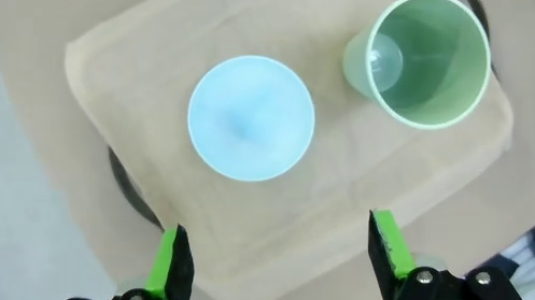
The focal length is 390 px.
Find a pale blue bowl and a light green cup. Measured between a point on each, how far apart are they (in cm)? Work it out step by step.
Pale blue bowl: pixel (251, 109), depth: about 36.2 cm
Light green cup: pixel (404, 65), depth: about 36.7 cm
Difference in the image plane: about 15.7 cm
Depth difference = 36.7 - 36.2 = 0.5 cm
Straight-line distance = sqrt(difference in the image plane^2 + depth difference^2) = sqrt(15.7^2 + 0.5^2) = 15.7 cm
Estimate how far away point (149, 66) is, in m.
0.376
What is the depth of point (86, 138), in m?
0.383
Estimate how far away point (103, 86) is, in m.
0.375
